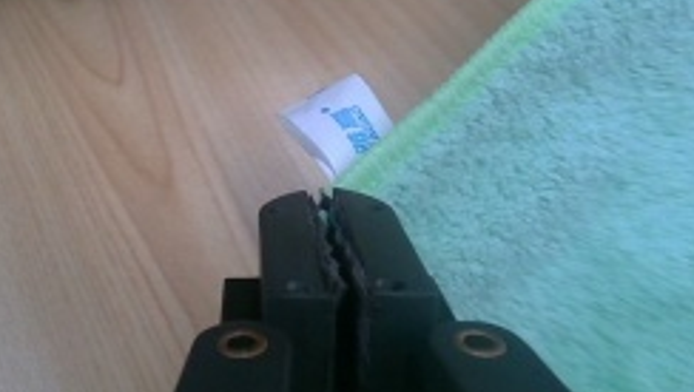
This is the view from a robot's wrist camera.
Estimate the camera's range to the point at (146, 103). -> Approximately 17.8 cm.
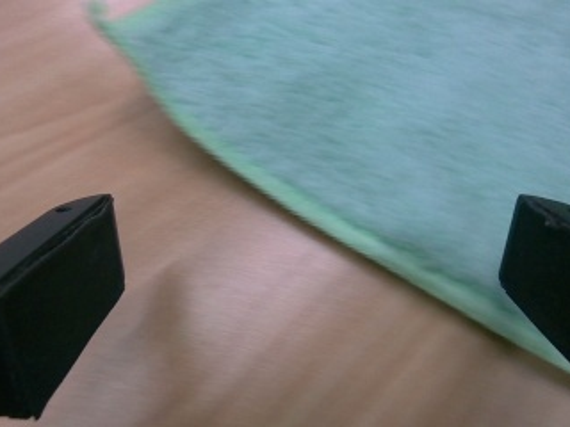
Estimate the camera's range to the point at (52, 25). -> Approximately 15.8 cm.
